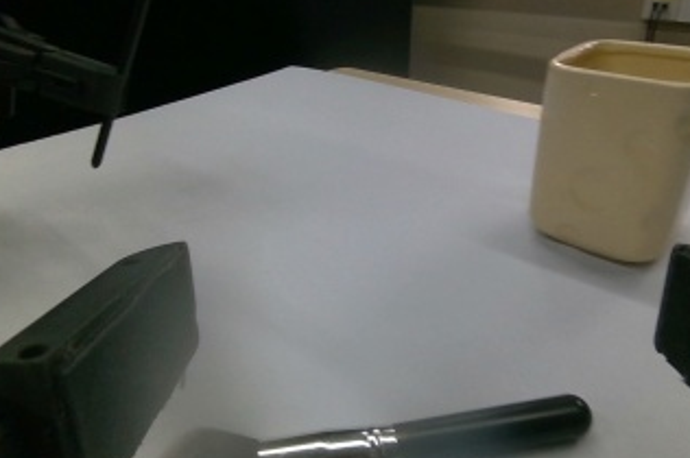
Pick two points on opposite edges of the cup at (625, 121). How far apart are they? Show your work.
Real span ≈ 13.1 cm
Opposite edges: (584, 250), (650, 44)
Span in pixels = √((650 - 584)² + (250 - 44)²) = 216 px
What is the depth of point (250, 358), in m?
0.232
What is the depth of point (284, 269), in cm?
29.1
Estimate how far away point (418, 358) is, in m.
0.227
